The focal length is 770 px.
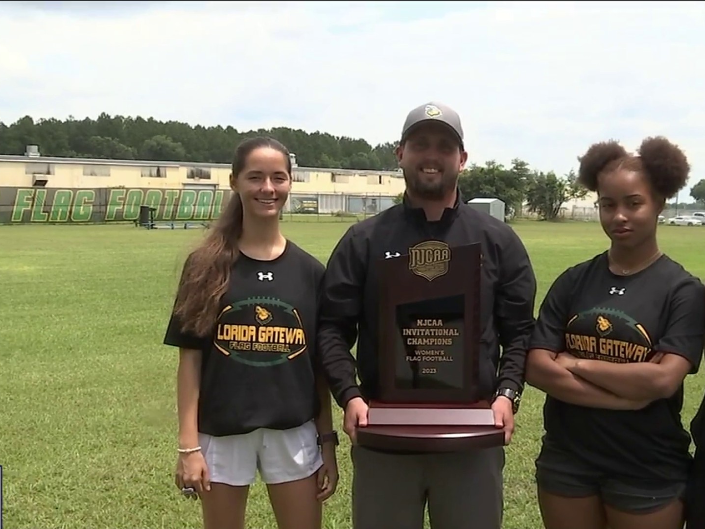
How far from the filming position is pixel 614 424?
2.84 m

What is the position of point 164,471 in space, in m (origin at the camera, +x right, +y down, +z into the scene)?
(-1.28, 1.41, 5.23)

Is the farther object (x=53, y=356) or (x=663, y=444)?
(x=53, y=356)

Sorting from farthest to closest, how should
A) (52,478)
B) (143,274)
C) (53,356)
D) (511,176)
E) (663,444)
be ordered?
(511,176), (143,274), (53,356), (52,478), (663,444)

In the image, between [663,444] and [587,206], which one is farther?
[587,206]

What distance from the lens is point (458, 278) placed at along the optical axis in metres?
2.86

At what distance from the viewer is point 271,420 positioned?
10.2ft

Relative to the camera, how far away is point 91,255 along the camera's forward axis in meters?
21.9

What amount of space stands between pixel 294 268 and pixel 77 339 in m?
7.47

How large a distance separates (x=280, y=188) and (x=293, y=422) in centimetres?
97

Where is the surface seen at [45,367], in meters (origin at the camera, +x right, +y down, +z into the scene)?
(-3.31, 1.11, 8.31)

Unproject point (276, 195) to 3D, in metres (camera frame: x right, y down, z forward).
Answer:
(-0.32, -0.29, 3.19)

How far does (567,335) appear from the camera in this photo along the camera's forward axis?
9.72ft

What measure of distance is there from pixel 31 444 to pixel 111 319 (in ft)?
18.6

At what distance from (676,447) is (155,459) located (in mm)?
3768

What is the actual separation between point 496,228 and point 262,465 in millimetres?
1371

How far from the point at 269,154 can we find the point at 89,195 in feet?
167

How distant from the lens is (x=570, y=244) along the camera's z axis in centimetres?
2995

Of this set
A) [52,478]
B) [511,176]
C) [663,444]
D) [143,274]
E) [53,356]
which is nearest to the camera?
[663,444]

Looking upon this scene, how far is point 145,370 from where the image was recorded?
27.0 ft

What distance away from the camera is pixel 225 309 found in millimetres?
3104

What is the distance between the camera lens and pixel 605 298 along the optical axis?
288 centimetres
